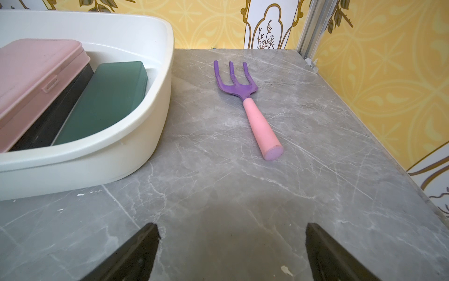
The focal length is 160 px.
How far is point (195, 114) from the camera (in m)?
0.249
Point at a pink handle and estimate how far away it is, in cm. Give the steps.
Pixel: (270, 146)
Opposite edges: (253, 132), (269, 124)
Size in pixels = sqrt((269 - 253)^2 + (132 - 124)^2) = 18 px
Actual size: about 2.3 cm
Depth = focal length * actual size / size in pixels = 160 * 2.3 / 18 = 20.4 cm
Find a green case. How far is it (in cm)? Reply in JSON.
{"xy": [113, 95], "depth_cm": 21.7}
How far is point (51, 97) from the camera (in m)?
0.195
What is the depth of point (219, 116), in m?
0.250
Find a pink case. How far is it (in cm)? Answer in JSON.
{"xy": [41, 64], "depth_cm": 19.7}
